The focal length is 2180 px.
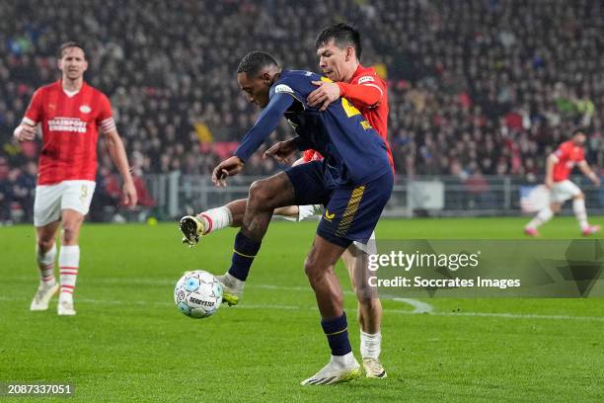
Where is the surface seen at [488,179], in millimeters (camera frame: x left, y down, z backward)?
(-5489, -655, -64437)

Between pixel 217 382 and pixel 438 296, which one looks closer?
pixel 217 382

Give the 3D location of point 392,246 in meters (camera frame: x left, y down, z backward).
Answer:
(-1.41, 0.70, -34.16)

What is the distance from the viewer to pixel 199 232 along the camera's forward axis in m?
13.0

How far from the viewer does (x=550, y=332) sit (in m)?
17.9

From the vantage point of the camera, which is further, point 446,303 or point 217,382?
point 446,303

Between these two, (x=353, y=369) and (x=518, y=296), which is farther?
(x=518, y=296)

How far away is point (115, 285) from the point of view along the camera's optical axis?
85.7ft

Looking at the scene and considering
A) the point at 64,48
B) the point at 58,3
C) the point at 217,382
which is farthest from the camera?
the point at 58,3

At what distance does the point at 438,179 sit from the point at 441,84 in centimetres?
839

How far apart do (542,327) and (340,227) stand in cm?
614

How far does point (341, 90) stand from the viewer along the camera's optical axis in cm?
1291

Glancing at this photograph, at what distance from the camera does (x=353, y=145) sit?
12.7 m

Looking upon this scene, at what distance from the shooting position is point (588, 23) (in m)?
79.6

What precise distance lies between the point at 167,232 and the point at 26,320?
29.3 meters

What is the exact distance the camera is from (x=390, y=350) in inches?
628

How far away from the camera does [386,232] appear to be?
155 ft

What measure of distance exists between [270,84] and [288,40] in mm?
58364

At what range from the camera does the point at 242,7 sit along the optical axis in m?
72.1

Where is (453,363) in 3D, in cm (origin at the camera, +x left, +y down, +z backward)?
(-101, 108, -1452)

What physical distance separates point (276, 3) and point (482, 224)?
20809 mm

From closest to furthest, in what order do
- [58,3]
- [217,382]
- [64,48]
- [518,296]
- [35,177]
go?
[217,382]
[64,48]
[518,296]
[35,177]
[58,3]

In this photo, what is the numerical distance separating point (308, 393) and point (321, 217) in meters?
1.68
